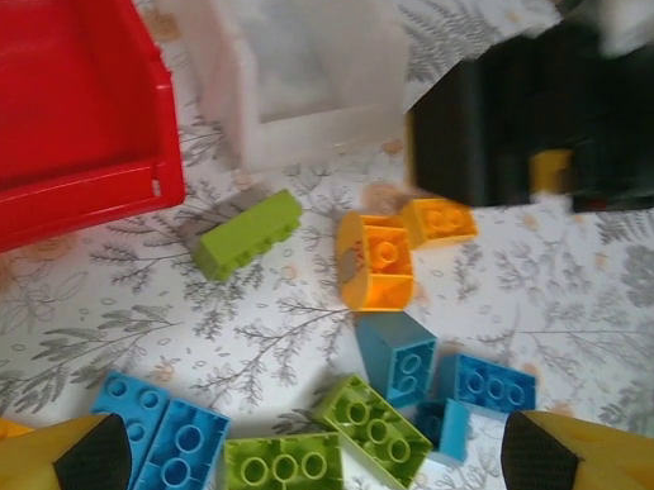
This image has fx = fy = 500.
Along where the gripper points, the separation between its tips and the red bin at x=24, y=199 is six inches.
The TCP must translate sideways to align with the red bin, by five inches left.
